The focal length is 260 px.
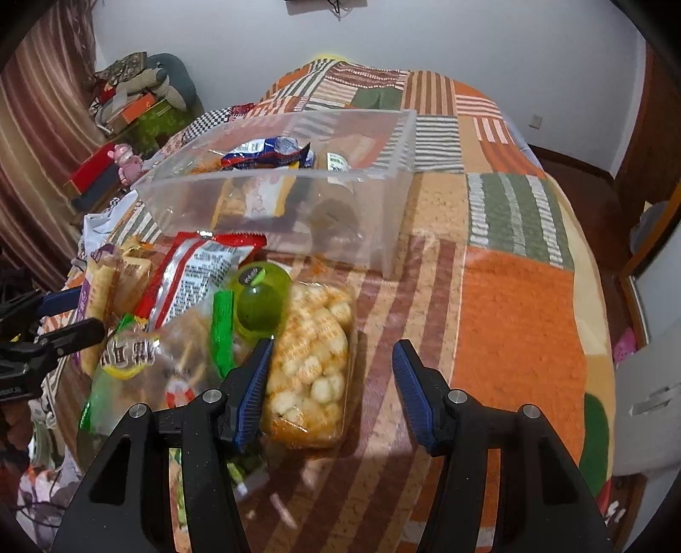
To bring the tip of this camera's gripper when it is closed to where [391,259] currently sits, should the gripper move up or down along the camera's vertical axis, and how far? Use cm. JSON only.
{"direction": "up", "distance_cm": 5.1}

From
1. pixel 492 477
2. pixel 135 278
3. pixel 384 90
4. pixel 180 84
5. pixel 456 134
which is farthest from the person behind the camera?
pixel 180 84

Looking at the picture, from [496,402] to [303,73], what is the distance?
0.84 m

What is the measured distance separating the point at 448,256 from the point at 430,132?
333mm

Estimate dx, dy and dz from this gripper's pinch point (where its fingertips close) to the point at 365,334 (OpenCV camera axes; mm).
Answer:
(18, -6, 23)

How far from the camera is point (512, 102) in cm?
98.6

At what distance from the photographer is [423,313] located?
156 mm

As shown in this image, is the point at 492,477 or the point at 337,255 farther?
the point at 337,255

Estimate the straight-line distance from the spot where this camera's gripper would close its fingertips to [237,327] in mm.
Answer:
59

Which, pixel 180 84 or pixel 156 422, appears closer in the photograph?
pixel 156 422

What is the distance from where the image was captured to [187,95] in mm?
1131

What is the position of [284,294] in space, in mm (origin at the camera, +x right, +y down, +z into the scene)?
(-27, 7, 147)

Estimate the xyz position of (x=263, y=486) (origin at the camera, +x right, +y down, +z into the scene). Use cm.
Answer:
(-3.3, 9.9, 9.6)

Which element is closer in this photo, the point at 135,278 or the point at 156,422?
the point at 156,422

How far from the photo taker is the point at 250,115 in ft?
1.67

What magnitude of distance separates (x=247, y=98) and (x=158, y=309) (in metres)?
1.68

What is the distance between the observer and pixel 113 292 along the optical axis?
140 millimetres

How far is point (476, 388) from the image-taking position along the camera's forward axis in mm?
116

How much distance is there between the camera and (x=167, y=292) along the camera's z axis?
153 mm

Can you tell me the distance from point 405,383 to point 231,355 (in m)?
0.08

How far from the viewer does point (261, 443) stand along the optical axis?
112 mm

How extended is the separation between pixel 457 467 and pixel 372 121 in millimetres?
277

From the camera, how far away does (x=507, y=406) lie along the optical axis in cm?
10.6

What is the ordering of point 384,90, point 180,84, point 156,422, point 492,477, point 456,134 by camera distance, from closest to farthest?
1. point 156,422
2. point 492,477
3. point 456,134
4. point 384,90
5. point 180,84

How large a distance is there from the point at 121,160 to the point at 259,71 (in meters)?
0.94

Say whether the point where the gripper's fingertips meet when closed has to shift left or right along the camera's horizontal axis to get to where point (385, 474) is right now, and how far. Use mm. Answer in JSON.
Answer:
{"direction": "right", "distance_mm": 23}

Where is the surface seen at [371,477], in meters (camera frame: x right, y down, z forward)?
(0.018, 0.090, 0.097)
